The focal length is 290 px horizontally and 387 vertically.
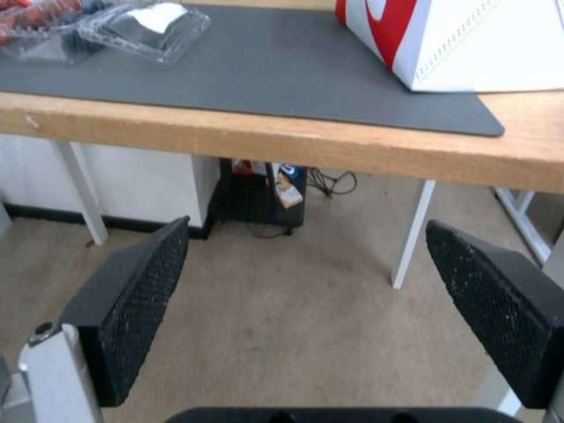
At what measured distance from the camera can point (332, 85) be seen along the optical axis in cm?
30.2

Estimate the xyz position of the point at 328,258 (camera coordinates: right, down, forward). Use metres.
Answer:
(0.205, 0.155, 1.278)

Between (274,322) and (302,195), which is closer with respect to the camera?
(274,322)

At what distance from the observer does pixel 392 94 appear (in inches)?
11.25

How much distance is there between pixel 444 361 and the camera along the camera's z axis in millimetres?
1003

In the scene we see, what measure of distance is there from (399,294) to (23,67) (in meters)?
1.209

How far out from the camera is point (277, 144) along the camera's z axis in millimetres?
238

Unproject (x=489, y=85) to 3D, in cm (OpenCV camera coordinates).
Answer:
(21.4, -9.9, 29.4)

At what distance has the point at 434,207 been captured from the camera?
148.1cm

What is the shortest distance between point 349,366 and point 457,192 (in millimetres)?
1048

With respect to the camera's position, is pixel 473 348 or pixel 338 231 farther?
pixel 338 231

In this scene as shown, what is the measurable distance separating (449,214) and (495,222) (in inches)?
8.90

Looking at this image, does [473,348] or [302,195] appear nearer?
[473,348]

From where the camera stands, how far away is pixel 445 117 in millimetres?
255

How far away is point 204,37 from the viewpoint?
0.427 metres

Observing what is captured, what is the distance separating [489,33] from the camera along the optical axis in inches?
10.60

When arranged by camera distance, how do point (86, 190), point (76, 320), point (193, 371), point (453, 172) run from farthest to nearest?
point (86, 190) > point (193, 371) > point (453, 172) > point (76, 320)

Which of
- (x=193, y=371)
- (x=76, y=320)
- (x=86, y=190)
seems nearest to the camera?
(x=76, y=320)

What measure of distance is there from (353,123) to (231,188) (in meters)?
1.210

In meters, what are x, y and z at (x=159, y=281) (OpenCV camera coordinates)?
(-0.040, 0.017, 0.092)

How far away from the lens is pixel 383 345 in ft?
3.396

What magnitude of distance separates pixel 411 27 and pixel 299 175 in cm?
119.4

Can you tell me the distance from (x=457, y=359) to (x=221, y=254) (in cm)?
96.8
